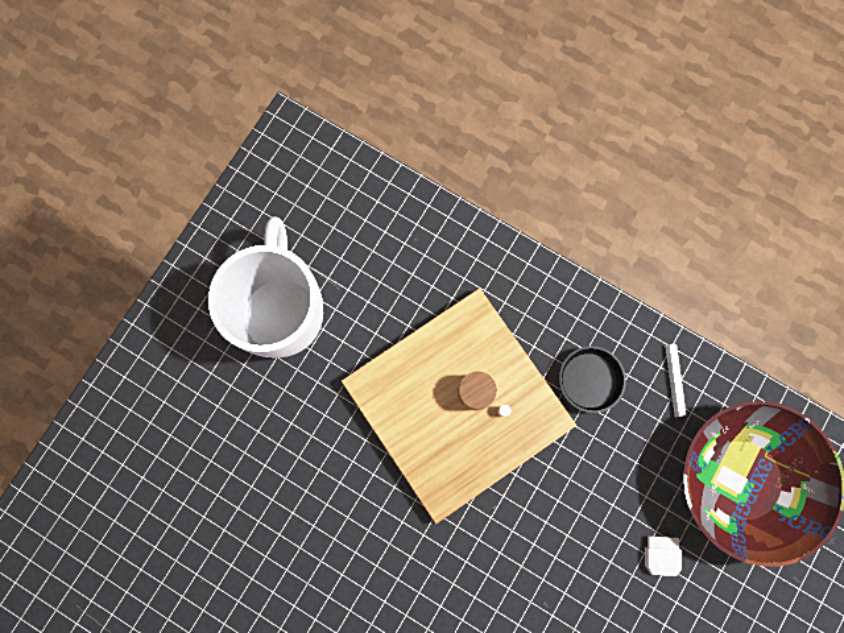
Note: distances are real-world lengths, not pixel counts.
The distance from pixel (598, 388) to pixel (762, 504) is 16.4 cm.
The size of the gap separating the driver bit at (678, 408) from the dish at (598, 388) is 4.1 cm.
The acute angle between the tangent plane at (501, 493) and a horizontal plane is 0°.
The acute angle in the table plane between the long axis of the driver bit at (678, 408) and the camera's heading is 7°.
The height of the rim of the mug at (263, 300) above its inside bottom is 7.7 cm.
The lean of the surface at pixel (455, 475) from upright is 90°.
